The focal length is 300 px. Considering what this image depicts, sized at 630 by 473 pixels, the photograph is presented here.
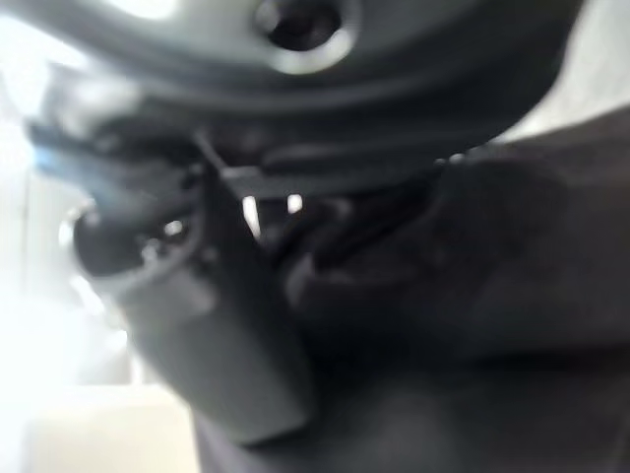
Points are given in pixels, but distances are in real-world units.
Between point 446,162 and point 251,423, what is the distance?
0.101 meters

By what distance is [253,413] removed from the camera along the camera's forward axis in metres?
0.067

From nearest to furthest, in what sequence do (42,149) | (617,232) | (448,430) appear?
(42,149), (448,430), (617,232)

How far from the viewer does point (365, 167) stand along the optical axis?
75 mm

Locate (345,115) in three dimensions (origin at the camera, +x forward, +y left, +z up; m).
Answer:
(0.059, -0.006, 0.026)

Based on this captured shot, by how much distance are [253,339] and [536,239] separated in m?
0.092

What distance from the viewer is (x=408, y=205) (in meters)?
0.101

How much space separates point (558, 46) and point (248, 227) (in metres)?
0.075

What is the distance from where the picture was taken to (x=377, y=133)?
64 mm

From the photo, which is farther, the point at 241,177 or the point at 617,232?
the point at 617,232

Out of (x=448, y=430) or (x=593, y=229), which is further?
(x=593, y=229)

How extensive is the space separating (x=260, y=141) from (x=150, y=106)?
1.9 cm

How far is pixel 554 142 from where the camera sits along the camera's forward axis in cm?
13.0

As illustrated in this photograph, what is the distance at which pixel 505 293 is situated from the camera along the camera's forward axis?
0.084 m

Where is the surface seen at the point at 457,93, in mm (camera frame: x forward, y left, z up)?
(62, -30, 32)

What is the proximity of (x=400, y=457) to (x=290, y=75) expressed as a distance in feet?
0.281

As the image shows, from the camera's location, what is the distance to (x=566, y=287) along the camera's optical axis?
0.084 metres

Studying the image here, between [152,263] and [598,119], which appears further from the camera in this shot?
[598,119]

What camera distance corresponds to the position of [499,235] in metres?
0.097

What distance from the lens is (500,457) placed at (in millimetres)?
66

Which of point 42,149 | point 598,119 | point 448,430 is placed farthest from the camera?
point 598,119

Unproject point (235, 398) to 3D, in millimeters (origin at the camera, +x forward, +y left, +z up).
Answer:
(64, 17, -33)

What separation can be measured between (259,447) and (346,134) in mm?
76
